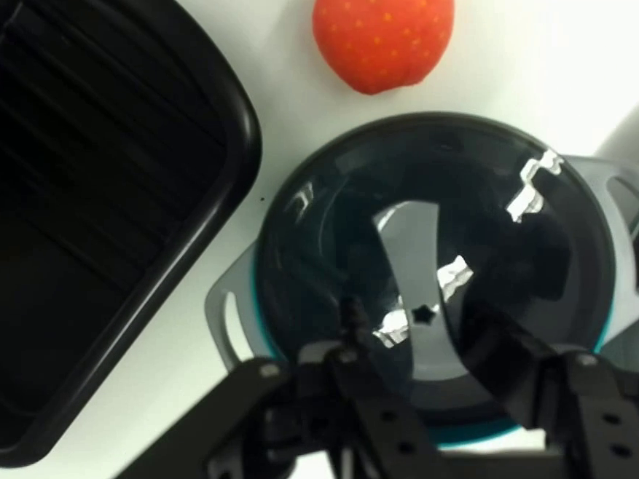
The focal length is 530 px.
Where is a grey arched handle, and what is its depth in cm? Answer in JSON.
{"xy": [422, 254], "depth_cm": 16.1}
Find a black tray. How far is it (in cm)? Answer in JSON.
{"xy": [14, 291], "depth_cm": 28.6}
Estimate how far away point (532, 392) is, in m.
0.104
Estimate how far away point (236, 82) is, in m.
0.221
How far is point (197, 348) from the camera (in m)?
0.282
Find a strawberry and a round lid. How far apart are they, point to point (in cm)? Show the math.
Strawberry: pixel (385, 44), depth ≈ 19.3 cm
Round lid: pixel (342, 204), depth ≈ 16.4 cm
Offset across the image ≈ 6.4 cm
Depth offset = 19.3 - 16.4 = 2.9 cm
Straight-line distance = √(offset across the image² + depth offset²) = √(6.4² + 2.9²) = 7.0 cm
